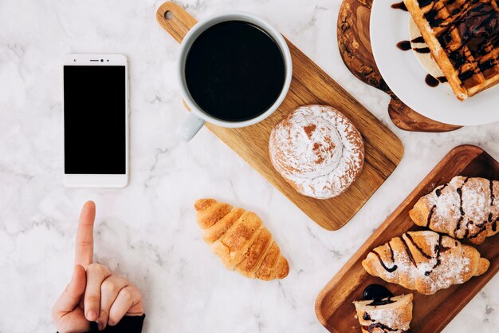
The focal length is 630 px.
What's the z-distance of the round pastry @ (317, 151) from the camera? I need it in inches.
25.1 inches.
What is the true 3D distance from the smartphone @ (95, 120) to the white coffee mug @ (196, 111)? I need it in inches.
6.5 inches.
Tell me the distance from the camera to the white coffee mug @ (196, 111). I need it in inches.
23.5 inches.
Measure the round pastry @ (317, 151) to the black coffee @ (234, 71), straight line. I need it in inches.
4.6 inches.
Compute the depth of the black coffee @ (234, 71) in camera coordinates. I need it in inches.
23.9 inches.
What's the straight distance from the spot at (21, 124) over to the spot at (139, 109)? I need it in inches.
5.5 inches.
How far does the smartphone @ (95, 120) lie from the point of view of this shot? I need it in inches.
27.8 inches.
